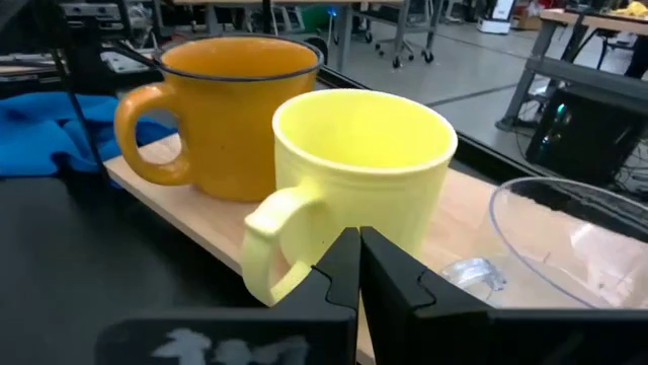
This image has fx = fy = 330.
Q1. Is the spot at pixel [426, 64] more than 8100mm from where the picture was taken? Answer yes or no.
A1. no

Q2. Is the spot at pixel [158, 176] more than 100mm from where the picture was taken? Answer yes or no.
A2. yes

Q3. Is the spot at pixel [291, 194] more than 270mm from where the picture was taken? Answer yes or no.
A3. no

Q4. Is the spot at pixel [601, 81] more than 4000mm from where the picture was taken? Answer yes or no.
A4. no

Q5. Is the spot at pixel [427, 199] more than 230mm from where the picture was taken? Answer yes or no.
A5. no

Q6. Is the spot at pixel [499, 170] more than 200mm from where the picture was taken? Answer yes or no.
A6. yes

